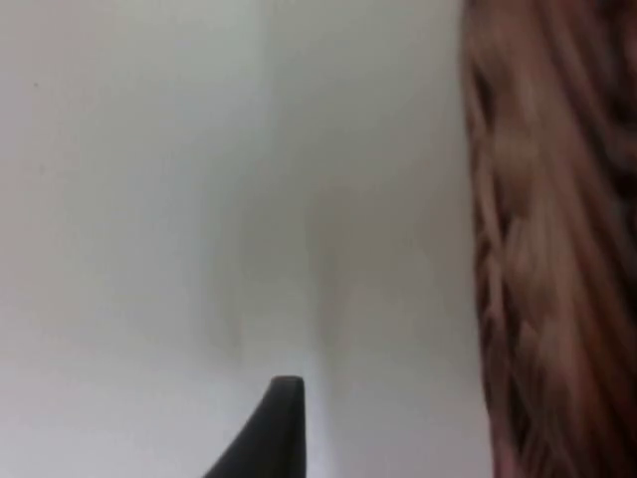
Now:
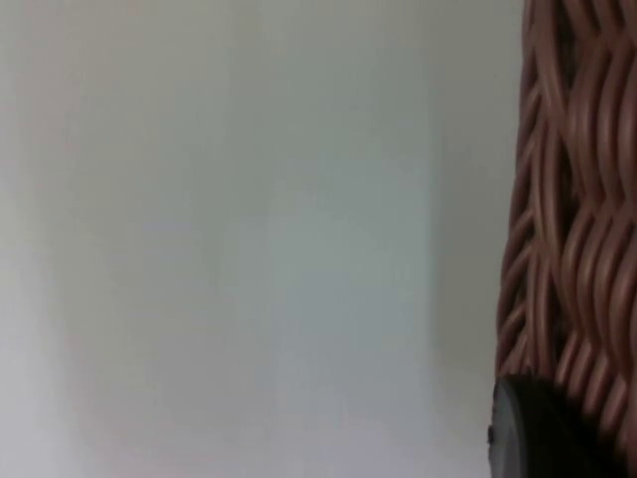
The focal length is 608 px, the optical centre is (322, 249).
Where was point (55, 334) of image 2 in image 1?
out of view
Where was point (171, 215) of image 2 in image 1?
out of view
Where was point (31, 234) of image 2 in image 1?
out of view
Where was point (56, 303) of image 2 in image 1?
out of view
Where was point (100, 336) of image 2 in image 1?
out of view
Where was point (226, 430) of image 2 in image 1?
out of view
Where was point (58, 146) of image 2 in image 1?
out of view
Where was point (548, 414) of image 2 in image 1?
on the gripper
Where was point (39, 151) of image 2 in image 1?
out of view
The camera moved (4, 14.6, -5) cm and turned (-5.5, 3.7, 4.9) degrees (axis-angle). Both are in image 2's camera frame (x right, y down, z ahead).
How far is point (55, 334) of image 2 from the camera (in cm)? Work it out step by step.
Match in image 1: out of view, so can't triangulate
Depth ≈ 22.1 cm
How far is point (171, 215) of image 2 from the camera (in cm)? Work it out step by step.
Match in image 1: out of view, so can't triangulate
Depth ≈ 22.8 cm
